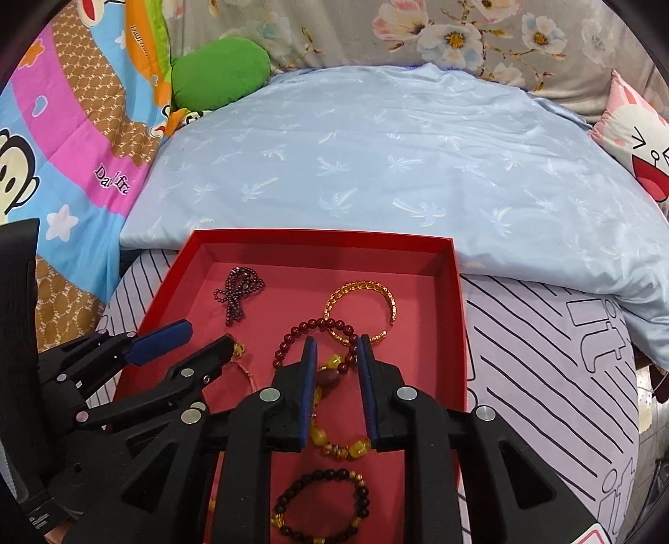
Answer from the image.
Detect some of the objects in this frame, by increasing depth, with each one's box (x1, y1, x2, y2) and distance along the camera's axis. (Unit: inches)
dark red bead bracelet: [273, 318, 358, 374]; 7.7 in
gold bangle: [323, 280, 396, 346]; 8.6 in
black bead bracelet: [213, 267, 265, 327]; 9.1 in
red box: [117, 229, 466, 544]; 9.4 in
light blue blanket: [121, 65, 669, 369]; 9.4 in

